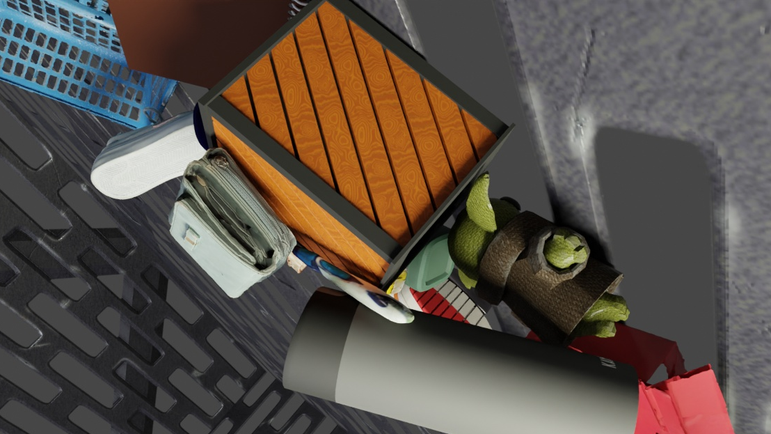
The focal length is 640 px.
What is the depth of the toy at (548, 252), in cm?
51.6
